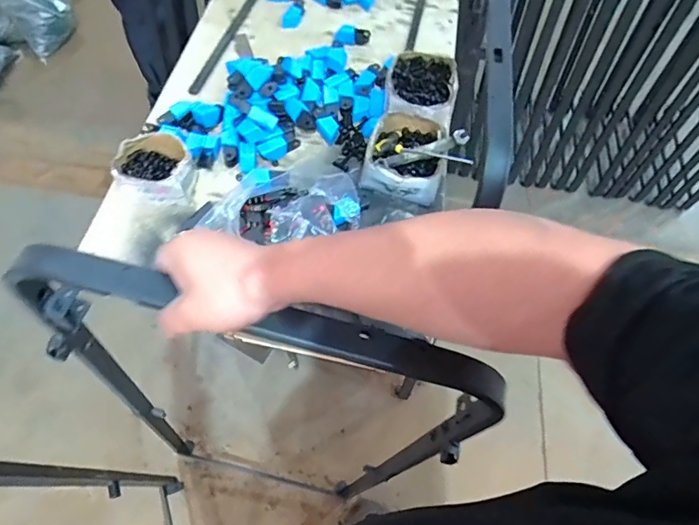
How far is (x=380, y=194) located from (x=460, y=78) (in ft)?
1.161

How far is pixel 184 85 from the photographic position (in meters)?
1.024

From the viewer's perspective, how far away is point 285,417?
1.398 m

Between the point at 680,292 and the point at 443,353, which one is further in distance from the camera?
the point at 443,353

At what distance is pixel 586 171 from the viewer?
235.0cm

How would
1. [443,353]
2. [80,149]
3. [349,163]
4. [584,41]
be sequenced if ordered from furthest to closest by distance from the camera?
[584,41] → [80,149] → [349,163] → [443,353]

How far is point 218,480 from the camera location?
1315 millimetres

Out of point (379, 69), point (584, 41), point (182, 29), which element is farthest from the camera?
point (584, 41)

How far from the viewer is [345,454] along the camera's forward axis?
1.381m

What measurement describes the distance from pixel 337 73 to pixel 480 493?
1.101 m

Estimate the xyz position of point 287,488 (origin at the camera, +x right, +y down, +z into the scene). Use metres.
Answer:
(-0.175, 0.636, 1.295)

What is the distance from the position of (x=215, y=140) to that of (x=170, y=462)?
95.6 centimetres

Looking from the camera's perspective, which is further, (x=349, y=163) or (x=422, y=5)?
(x=422, y=5)

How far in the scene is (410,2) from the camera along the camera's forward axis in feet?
4.396

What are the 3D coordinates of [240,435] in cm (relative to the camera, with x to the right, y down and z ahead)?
(-32.9, 52.2, 139.1)

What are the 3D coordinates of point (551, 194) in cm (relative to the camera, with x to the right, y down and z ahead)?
(87.3, -29.2, 198.7)

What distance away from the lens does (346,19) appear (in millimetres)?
1277

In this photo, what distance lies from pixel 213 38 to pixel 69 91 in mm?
1366

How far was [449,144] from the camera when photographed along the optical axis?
0.887 metres

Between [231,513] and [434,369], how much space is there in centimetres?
113.7

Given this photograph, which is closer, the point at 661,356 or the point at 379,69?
the point at 661,356

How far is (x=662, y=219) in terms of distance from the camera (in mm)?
1965

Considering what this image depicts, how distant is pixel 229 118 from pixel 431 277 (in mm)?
754
